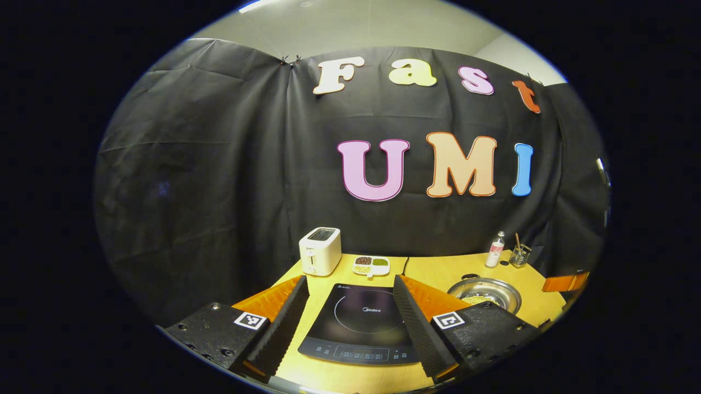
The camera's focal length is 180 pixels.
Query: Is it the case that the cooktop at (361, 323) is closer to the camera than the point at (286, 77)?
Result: yep
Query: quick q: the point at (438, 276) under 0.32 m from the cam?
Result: nope
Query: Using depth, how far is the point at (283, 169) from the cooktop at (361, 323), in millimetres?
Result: 821 mm
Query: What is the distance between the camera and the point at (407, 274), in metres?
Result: 0.602 m
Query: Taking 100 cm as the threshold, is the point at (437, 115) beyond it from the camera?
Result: nope
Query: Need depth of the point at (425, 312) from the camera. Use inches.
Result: 3.1 in
